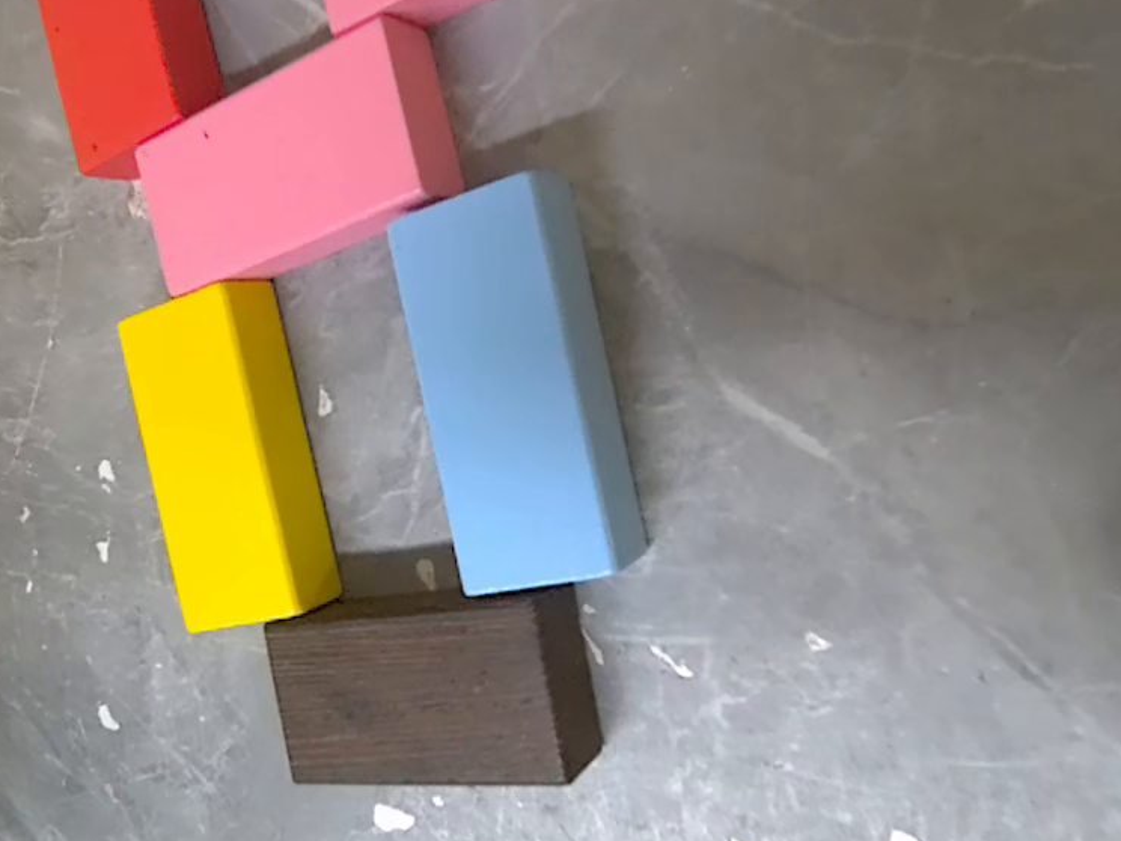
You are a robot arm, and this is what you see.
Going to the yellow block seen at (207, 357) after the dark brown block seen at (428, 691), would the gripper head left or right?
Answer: left
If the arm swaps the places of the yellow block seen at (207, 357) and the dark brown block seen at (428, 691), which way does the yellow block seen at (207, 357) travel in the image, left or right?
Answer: right
